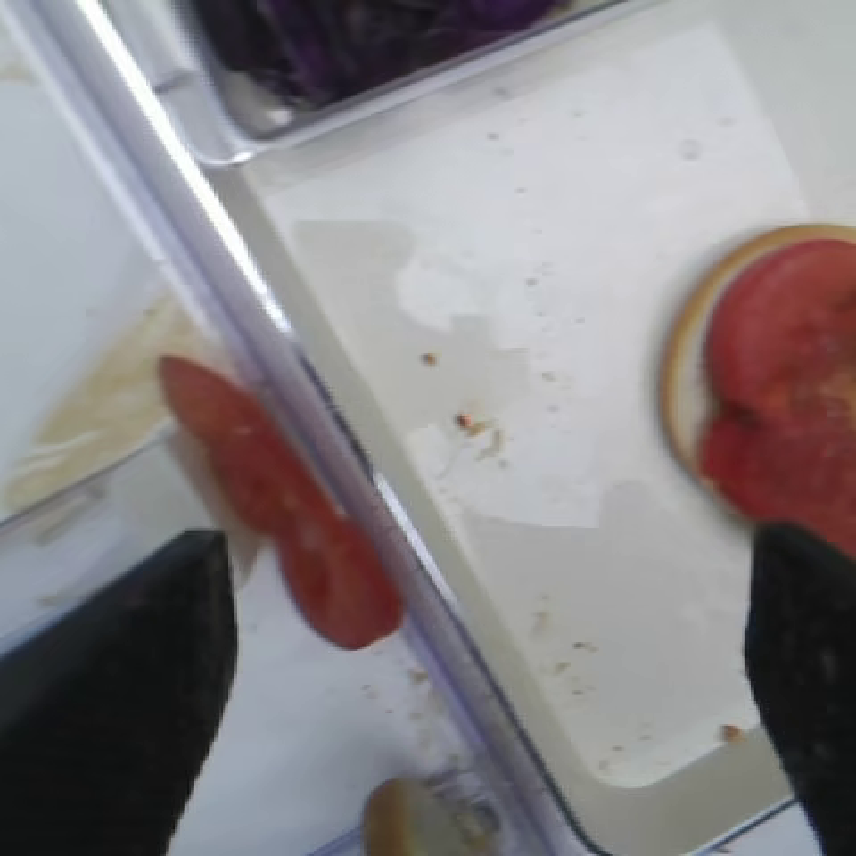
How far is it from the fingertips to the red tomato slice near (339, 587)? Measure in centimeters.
roughly 10.6 cm
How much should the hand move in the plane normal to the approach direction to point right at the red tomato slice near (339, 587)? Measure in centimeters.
left by 3.7 cm / down by 5.6 cm
